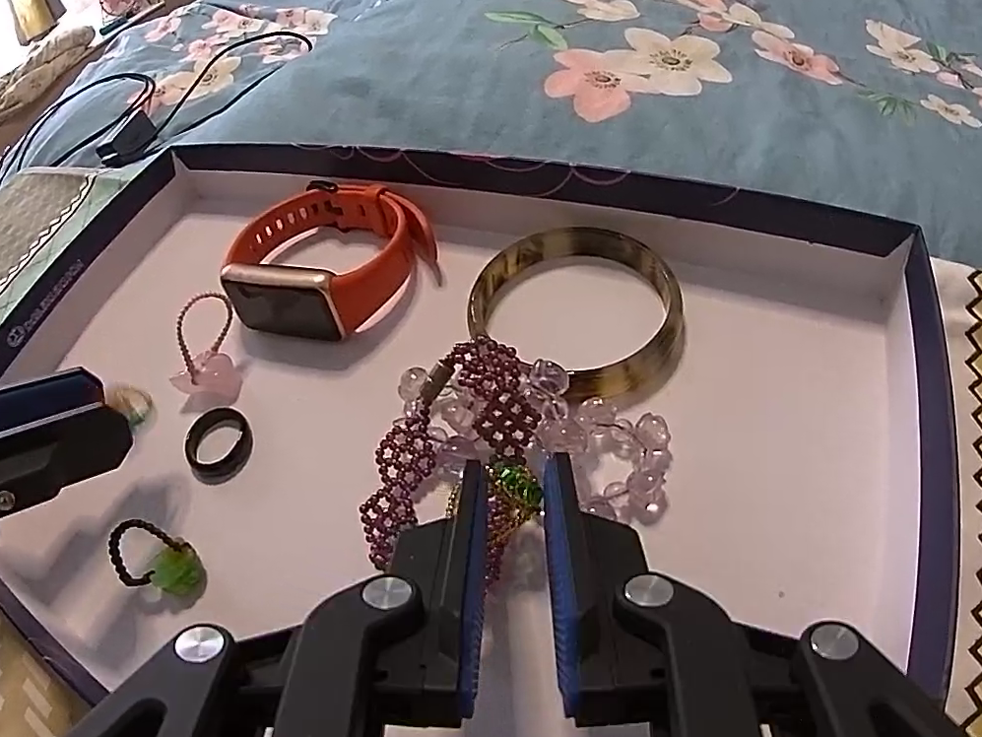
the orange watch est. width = 6.8 cm
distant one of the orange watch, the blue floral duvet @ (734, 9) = The blue floral duvet
